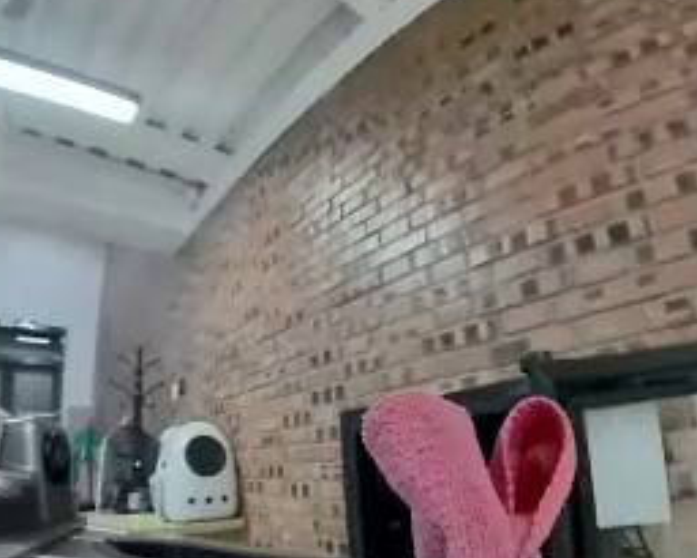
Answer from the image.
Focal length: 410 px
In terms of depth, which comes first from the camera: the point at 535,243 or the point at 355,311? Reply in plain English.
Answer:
I'd say the point at 535,243.
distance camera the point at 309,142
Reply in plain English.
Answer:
Approximately 1.83 m.
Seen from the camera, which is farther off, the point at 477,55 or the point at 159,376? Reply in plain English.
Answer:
The point at 159,376 sits farther back.
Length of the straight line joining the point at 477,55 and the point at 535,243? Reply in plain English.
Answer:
Close to 0.66 m.
